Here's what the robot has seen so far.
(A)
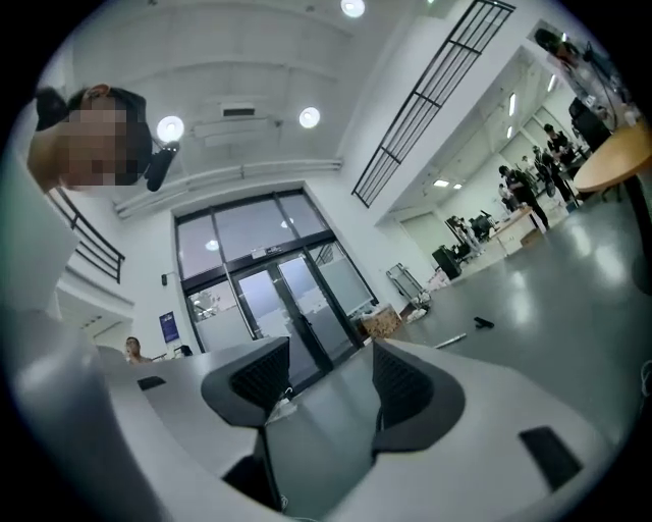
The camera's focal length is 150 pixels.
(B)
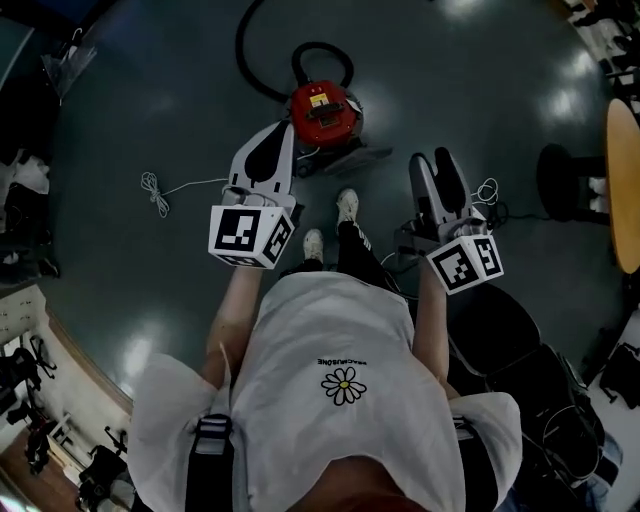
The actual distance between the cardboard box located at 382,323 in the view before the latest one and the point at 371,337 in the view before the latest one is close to 46 centimetres.
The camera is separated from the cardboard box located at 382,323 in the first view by 279 centimetres.
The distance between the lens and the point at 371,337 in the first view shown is 297 centimetres.
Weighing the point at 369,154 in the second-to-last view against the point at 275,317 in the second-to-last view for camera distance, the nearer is the point at 275,317 in the second-to-last view.
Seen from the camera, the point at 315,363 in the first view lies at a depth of 253 centimetres.
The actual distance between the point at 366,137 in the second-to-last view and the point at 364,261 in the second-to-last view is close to 362 centimetres.
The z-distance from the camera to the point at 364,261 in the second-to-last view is 360 centimetres.
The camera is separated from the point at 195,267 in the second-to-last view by 249 centimetres.
